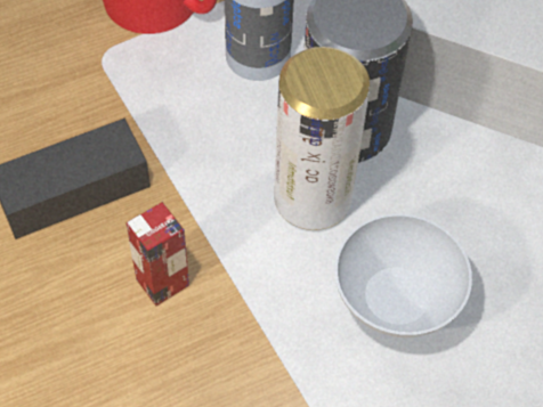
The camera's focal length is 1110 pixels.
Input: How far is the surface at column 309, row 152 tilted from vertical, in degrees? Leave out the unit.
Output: 0
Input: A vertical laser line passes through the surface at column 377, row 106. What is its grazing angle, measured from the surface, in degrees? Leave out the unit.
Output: 0
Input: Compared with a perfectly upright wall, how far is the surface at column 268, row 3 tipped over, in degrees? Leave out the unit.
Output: 0
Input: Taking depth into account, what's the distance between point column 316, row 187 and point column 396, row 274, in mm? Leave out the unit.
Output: 82
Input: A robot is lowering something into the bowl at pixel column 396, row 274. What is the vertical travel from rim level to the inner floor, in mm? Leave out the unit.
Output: 32
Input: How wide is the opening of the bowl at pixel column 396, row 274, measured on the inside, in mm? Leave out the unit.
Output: 81
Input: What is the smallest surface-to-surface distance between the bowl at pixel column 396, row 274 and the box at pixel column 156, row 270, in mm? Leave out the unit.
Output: 92
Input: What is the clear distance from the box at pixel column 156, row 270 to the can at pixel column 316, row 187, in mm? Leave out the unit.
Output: 79
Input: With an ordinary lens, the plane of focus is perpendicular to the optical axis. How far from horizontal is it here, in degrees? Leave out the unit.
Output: 32
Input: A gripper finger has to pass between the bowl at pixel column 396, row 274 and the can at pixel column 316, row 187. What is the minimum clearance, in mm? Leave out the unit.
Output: 23
